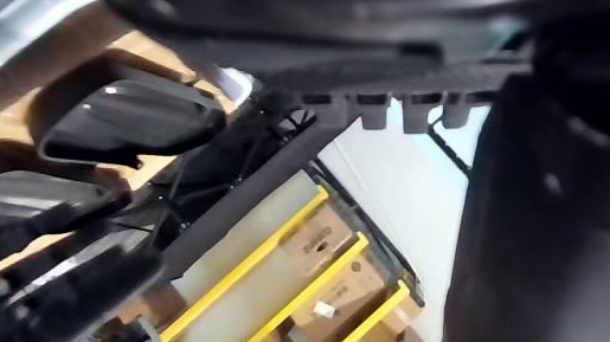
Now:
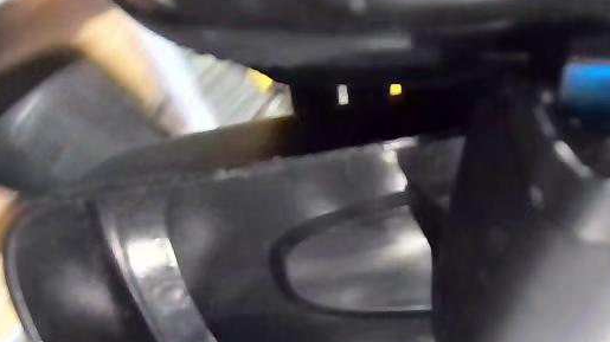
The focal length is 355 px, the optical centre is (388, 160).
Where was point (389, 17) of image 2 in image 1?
moved
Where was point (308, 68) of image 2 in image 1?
on the gripper
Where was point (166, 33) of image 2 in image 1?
on the gripper
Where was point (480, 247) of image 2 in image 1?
on the gripper
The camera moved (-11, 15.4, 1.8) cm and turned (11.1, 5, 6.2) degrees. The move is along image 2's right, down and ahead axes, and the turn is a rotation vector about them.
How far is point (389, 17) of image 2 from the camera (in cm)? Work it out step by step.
In image 1: it moved, so can't triangulate
Depth ≈ 4.8 cm
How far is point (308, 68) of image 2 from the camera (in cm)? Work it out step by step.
In image 1: it moves with the camera, so can't triangulate
Depth ≈ 5.6 cm
